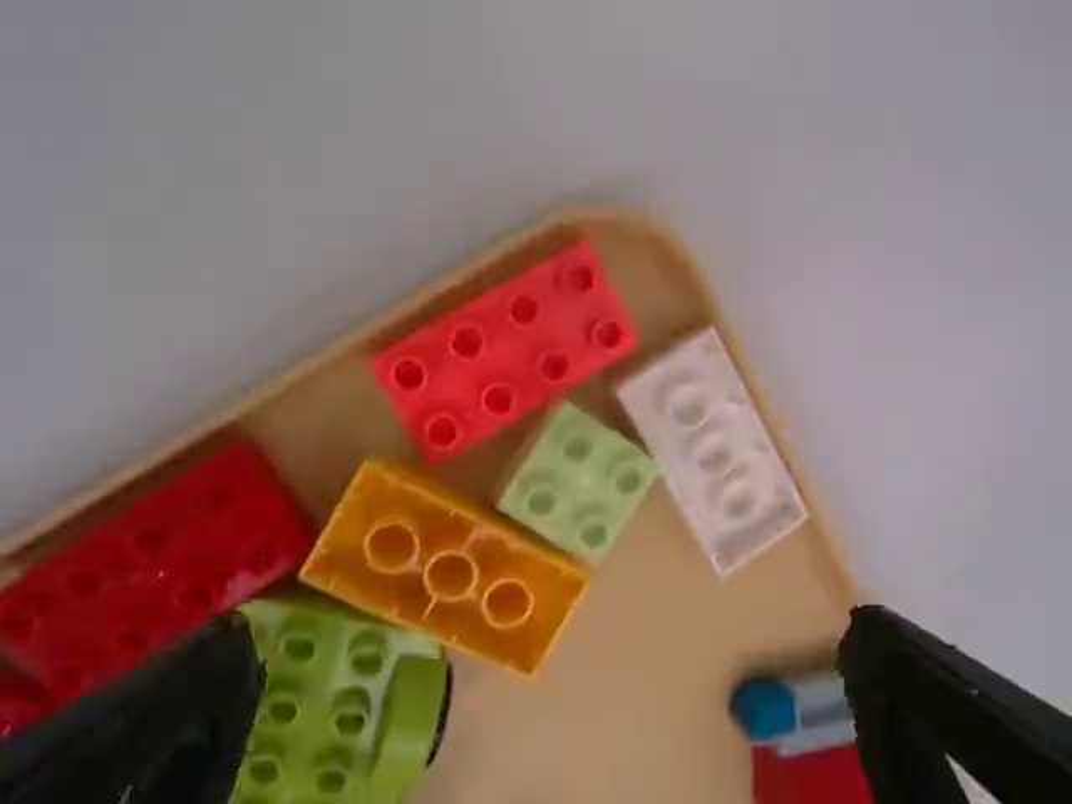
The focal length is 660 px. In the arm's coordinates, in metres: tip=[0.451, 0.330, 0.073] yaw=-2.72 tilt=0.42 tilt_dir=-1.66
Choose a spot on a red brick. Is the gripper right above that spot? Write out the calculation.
Red brick: pixel (505, 350)
Where the gripper would land: (493, 524)
Error right in the image: about 0.005 m
Error up in the image: about 0.043 m
Image right, in the arm's axes = (cos(yaw), sin(yaw)) = (cos(-2.72), sin(-2.72)) = (-0.912, -0.409)
Image up, in the arm's axes = (-sin(yaw), cos(yaw)) = (0.409, -0.912)
Move = error right * image right + error up * image up = 0.005 * (-0.912, -0.409) + 0.043 * (0.409, -0.912) = (0.013, -0.041) m
Goal = tip + move = (0.451, 0.330) + (0.013, -0.041) = (0.464, 0.289) m
Distance to move = sqrt(0.013^2 + (-0.041)^2) = 0.043 m
Lined up (within 0.02 m)? 0.043 >= 0.02, so no
